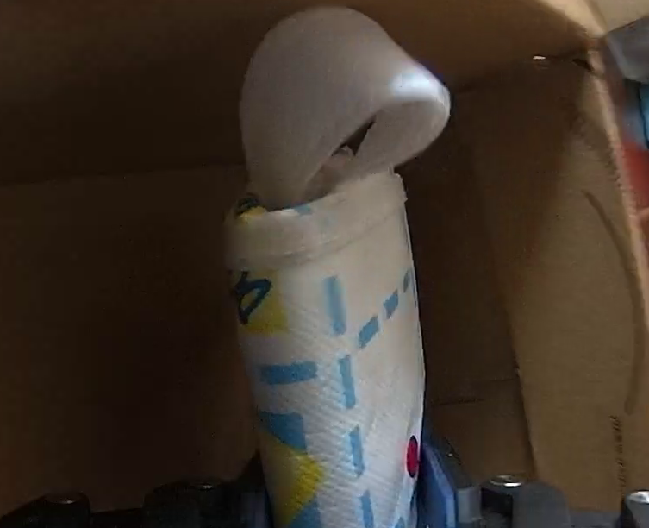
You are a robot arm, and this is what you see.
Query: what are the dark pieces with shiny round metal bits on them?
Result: parts of the gripper
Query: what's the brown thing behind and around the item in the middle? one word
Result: box
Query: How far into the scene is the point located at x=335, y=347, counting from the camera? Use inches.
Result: 4 inches
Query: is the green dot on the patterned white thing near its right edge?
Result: yes, but the dot is red
